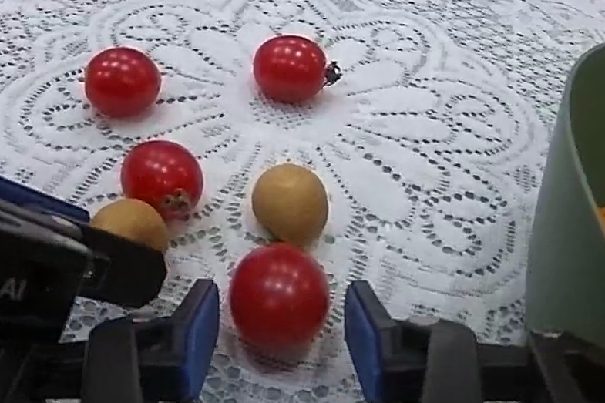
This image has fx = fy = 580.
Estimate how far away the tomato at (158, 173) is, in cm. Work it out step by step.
Actual size ≈ 2.9 cm
Edges: (126, 155), (200, 198)
Apparent size = √((200 − 126)² + (198 − 155)²) = 86 px
Depth = focal length × actual size ÷ apparent size = 580 × 2.9 ÷ 86 = 19.6 cm
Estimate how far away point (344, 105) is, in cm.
26.4
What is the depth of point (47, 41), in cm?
27.4
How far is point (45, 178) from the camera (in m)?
0.208
